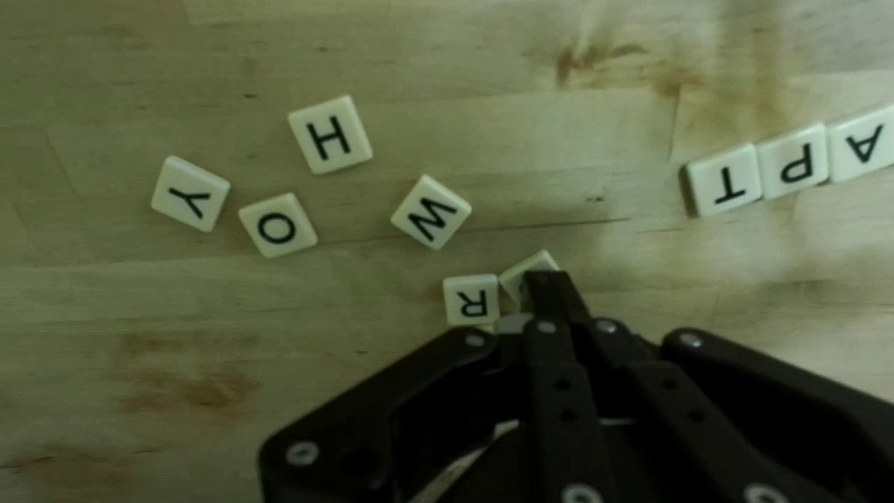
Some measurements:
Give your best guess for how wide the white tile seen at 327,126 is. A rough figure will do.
19 millimeters
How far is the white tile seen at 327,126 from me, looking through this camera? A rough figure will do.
143 millimeters
